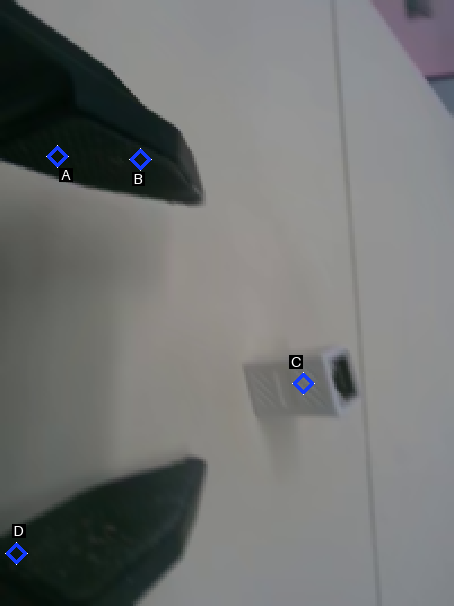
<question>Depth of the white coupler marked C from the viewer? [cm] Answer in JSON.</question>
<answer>{"estimate_cm": 13.1}</answer>
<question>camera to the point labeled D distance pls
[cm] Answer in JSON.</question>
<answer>{"estimate_cm": 6.3}</answer>
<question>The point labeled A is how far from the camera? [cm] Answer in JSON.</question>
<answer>{"estimate_cm": 6.7}</answer>
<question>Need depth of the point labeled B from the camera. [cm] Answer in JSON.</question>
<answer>{"estimate_cm": 7.0}</answer>
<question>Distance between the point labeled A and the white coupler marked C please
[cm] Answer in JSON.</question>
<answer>{"estimate_cm": 10.3}</answer>
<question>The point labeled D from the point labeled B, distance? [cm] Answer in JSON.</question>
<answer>{"estimate_cm": 7.3}</answer>
